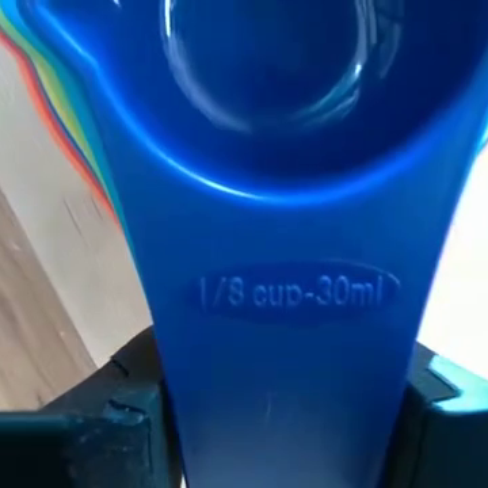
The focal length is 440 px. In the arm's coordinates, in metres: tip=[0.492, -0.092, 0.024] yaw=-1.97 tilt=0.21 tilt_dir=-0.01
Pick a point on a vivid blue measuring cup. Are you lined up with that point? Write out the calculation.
Vivid blue measuring cup: at (300, 163)
Spot straight below the gripper: (261, 320)
Gap right in the picture ~ 0.005 m
Gap up in the picture ~ 0.038 m
Picture right, in the arm's axes = (cos(yaw), sin(yaw)) = (cos(-1.97), sin(-1.97)) = (-0.389, -0.921)
Picture up, in the arm's axes = (-sin(yaw), cos(yaw)) = (0.921, -0.389)
Move = gap right * picture right + gap up * picture up = 0.005 * (-0.389, -0.921) + 0.038 * (0.921, -0.389) = (0.033, -0.019) m
Target = tip + move = (0.492, -0.092) + (0.033, -0.019) = (0.525, -0.111) m
Distance to move = sqrt(0.033**2 + (-0.019)**2) = 0.038 m
Lined up (within 0.02 m)? 0.038 >= 0.02, so no
